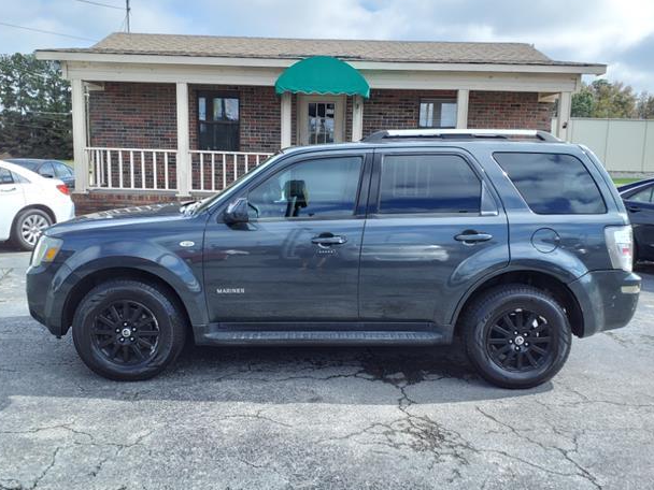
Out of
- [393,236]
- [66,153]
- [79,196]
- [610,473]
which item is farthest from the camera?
[66,153]

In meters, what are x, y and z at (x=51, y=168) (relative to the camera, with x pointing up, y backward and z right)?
(2.12, -14.72, -7.61)

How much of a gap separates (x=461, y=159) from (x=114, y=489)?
3.01 meters

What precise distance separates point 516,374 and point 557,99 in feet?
34.1

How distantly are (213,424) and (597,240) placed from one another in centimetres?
287

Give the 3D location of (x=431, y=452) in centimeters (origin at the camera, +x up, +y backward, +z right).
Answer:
(-117, -299, 59)

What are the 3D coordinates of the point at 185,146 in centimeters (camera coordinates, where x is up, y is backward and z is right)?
(205, -1108, -294)

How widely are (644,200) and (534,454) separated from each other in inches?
242

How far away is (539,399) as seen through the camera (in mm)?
3725

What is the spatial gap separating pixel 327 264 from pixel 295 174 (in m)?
0.72

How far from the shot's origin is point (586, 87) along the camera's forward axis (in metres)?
60.3

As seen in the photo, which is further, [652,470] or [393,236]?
[393,236]

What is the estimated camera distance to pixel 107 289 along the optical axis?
3.79 metres

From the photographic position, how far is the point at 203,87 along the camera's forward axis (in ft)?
40.2

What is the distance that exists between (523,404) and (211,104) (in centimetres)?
1065

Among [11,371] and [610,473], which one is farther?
[11,371]

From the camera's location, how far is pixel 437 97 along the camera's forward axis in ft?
41.0

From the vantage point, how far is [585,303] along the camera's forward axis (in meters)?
3.76

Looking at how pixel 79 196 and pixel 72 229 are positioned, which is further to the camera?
pixel 79 196

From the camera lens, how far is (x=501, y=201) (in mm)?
3803

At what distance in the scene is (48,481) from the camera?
271cm

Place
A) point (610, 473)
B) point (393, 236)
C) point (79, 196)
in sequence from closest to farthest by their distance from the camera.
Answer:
point (610, 473) < point (393, 236) < point (79, 196)

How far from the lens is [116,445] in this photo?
306cm
